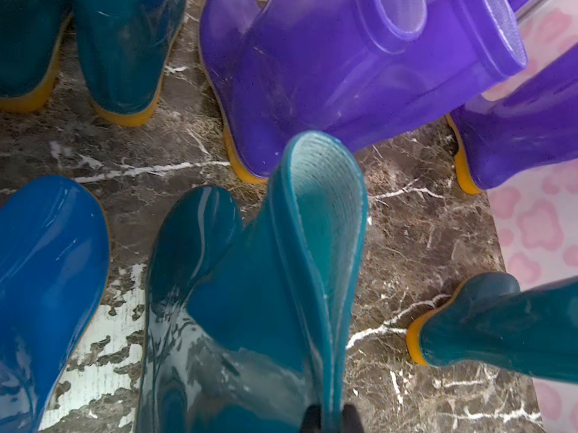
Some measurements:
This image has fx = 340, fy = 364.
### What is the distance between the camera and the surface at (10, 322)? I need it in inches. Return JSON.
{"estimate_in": 9.4}

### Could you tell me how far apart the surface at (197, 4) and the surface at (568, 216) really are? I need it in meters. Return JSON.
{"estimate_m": 0.661}

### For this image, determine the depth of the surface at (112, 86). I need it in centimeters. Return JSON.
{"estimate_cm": 32.1}

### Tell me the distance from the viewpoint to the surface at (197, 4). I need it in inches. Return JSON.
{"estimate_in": 18.2}

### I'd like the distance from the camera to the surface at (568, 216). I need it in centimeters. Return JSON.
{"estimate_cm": 53.6}

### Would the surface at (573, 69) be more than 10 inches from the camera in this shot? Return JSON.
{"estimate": true}

